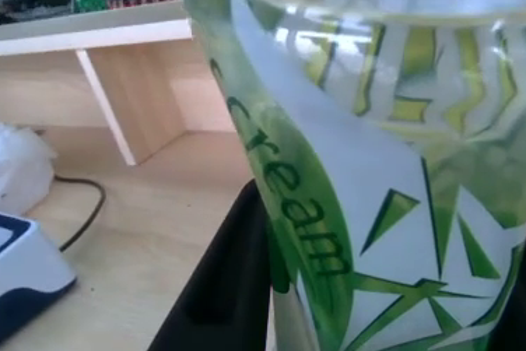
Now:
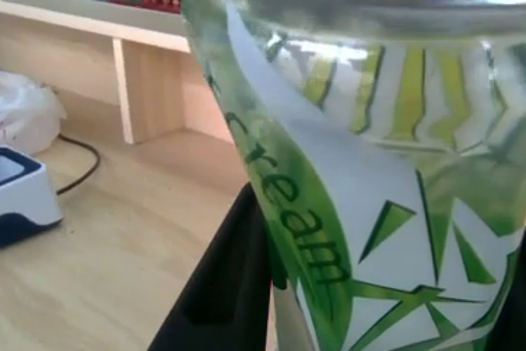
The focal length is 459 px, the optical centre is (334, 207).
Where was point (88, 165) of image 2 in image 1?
[93, 204]
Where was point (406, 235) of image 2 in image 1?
moved
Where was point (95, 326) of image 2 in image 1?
out of view
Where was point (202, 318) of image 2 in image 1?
on the gripper
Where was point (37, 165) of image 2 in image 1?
[26, 224]
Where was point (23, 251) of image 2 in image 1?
[39, 330]
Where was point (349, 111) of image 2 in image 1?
moved
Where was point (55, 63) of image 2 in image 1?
[32, 100]
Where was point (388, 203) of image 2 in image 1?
moved
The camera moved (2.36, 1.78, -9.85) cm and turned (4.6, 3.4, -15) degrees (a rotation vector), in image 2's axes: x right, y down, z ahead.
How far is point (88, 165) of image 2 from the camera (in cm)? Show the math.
Match in image 1: (93, 204)
Lens distortion: small
Corrected for the turn = (93, 204) rotated by (-4.6, -3.4, 15) degrees = (63, 173)
Shift in x = 63 - 88 = -25 px
Pixels from centre = 63 - 334 = -271 px
Depth = (focal length * move right - pixels from centre * move ahead) / shift = (459 * 2.36 - (-271) * (-9.85)) / (-25) = (1083.24 - 2669.35) / (-25) = -1586.11 / (-25) = 63.4 cm
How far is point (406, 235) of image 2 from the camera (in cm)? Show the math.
Match in image 1: it moved, so can't triangulate
Depth ~ 7.5 cm
